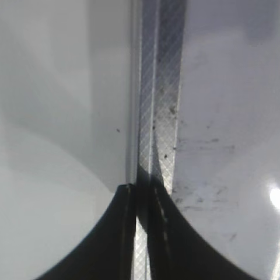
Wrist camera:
To land the fingertips on the frame rail at [162, 87], translate the gripper 0.009 m to the right, 0.046 m up and 0.021 m forward.
